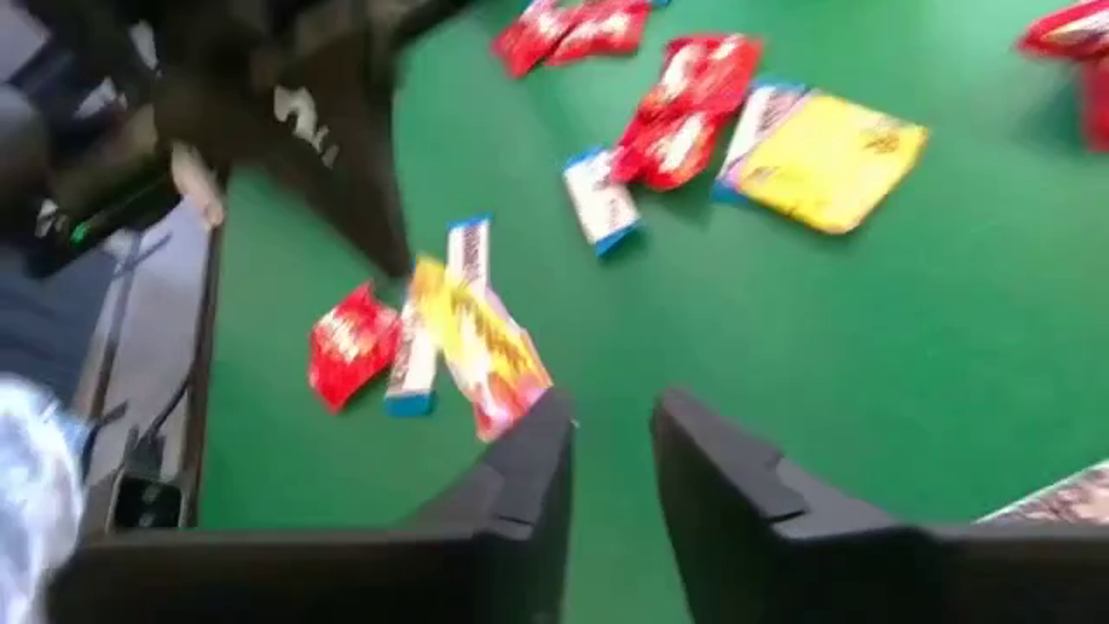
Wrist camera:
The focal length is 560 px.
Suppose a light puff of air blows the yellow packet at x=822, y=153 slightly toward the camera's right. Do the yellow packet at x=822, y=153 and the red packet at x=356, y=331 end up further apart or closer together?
Further apart

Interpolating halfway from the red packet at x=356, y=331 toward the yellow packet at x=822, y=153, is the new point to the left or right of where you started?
Right

